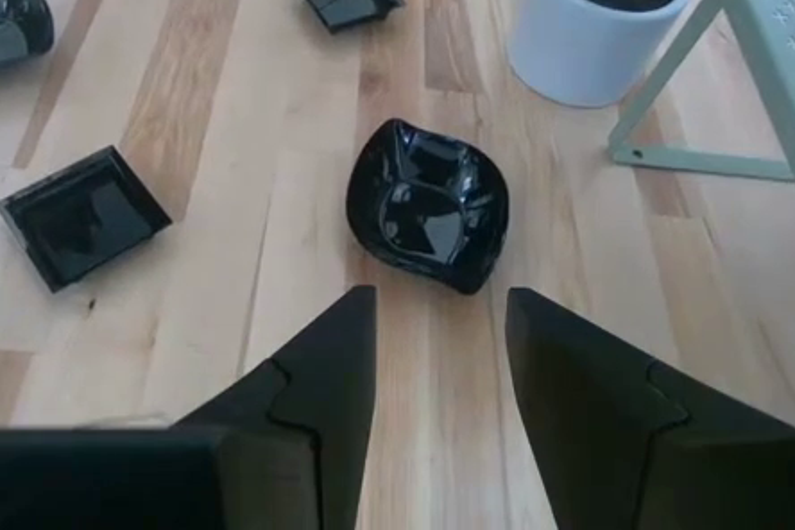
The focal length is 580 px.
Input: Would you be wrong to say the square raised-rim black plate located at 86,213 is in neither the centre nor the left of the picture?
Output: yes
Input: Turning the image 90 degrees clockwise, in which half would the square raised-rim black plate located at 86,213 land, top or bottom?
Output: top
